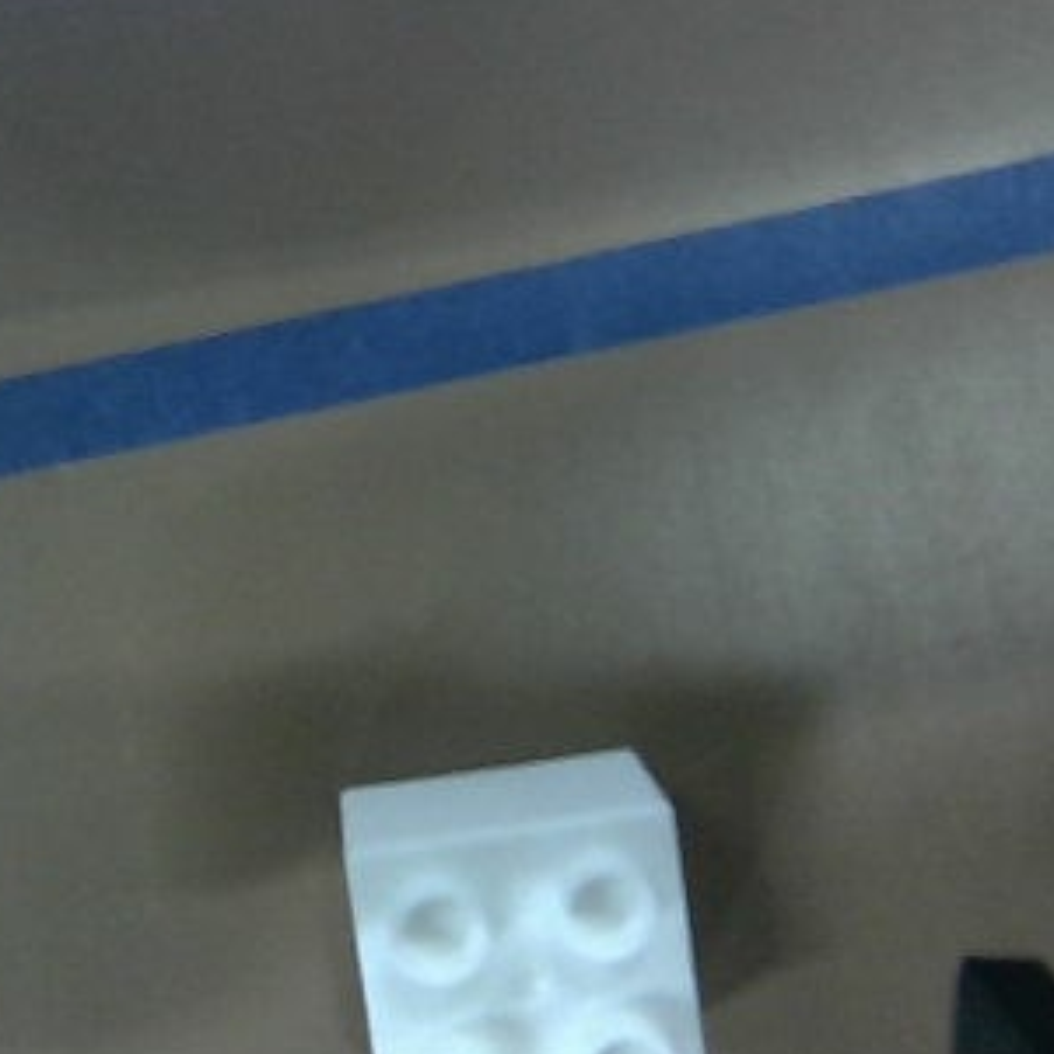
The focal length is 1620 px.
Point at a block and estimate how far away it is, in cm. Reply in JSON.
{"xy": [523, 996], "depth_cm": 15.6}
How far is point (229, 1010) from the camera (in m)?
0.18
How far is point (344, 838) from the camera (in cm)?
16.2
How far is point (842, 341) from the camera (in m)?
0.17
